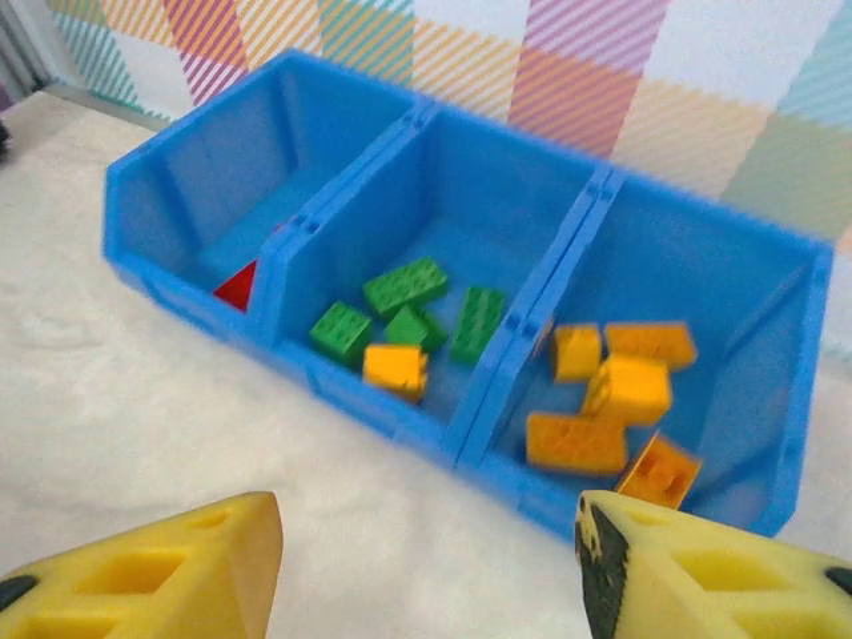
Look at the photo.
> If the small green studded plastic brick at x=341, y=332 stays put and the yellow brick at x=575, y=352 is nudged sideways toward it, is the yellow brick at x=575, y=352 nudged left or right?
left
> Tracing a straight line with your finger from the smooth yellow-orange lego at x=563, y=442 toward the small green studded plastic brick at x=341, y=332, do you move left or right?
left
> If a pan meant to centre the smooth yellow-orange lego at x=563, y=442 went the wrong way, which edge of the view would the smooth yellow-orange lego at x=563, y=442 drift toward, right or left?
right
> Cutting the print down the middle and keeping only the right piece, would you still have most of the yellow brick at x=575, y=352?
yes
